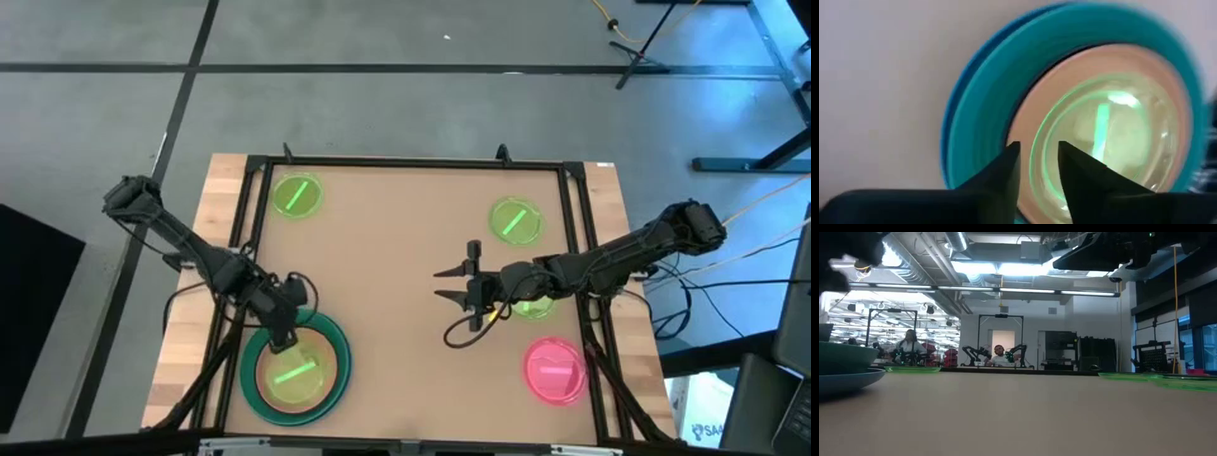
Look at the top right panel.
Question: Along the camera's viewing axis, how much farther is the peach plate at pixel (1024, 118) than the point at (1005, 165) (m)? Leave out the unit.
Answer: 0.094

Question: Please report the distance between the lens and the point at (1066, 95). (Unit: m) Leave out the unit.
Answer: 0.176

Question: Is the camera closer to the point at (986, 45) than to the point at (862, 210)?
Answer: no

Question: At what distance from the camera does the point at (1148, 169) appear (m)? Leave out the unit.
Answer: 0.220

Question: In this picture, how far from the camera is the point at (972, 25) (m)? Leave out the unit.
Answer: 0.175

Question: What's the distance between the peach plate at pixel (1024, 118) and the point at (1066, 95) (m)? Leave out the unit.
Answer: 0.043

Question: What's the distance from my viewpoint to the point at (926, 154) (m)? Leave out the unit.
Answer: 0.188

